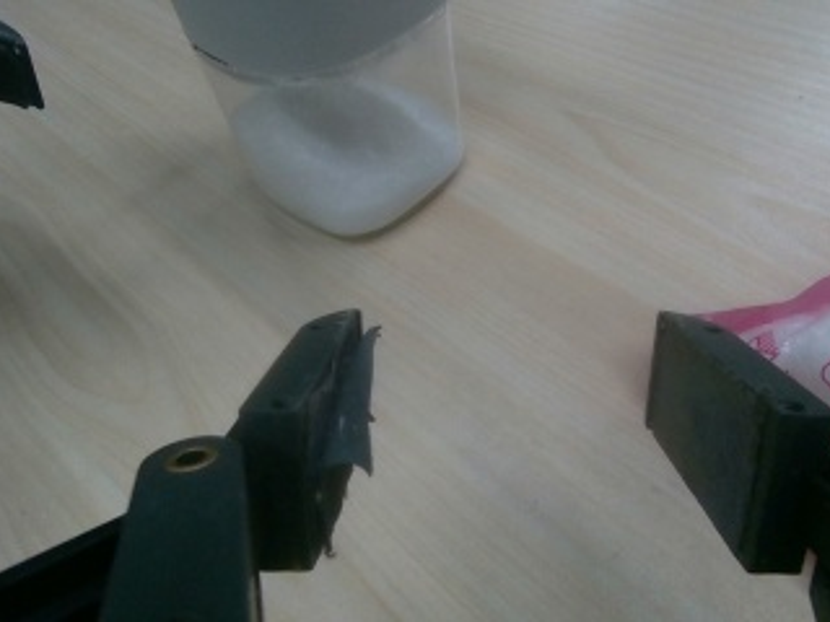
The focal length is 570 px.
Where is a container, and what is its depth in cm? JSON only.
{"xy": [328, 71], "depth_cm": 15.6}
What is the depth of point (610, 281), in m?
0.191
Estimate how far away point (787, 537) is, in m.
0.070
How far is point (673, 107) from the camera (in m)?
0.246
